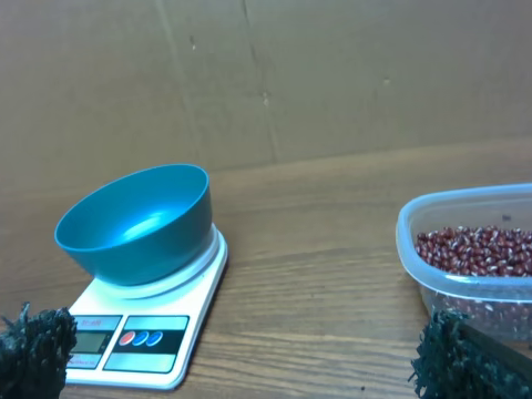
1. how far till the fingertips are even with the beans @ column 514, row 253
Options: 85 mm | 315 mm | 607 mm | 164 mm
164 mm
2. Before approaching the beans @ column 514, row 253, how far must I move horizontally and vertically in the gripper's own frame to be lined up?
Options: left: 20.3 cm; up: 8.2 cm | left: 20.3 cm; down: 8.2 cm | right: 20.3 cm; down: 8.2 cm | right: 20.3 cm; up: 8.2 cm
right: 20.3 cm; down: 8.2 cm
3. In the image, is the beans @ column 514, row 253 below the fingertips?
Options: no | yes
no
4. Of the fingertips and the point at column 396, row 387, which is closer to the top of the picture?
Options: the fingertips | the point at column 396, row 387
the fingertips
